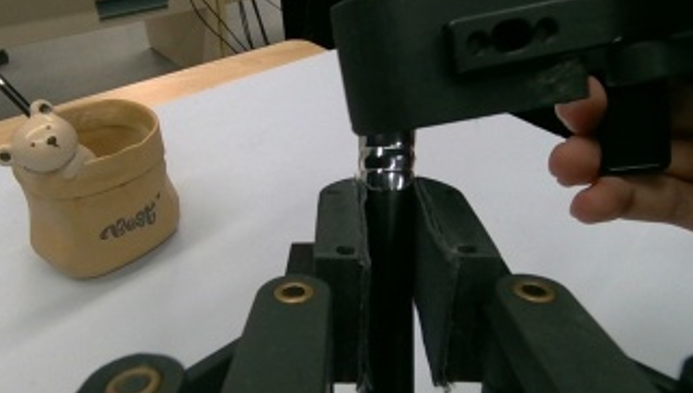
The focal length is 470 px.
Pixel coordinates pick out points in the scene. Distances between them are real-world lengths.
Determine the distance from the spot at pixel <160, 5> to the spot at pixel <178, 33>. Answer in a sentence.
Measured in 3D, the distance from the spot at pixel <160, 5> to the spot at pixel <178, 33> is 0.3 metres.
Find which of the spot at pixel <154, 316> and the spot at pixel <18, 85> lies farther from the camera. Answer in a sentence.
Between the spot at pixel <154, 316> and the spot at pixel <18, 85>, the greater distance from the camera belongs to the spot at pixel <18, 85>.
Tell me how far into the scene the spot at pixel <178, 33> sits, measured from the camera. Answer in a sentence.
The distance from the camera to the spot at pixel <178, 33> is 1.8 metres.
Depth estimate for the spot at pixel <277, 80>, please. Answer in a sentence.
Along the camera's viewing axis, the spot at pixel <277, 80> is 0.5 metres out.
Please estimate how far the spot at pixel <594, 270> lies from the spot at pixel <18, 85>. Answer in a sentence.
From the spot at pixel <594, 270> to the spot at pixel <18, 85> it is 2.0 metres.
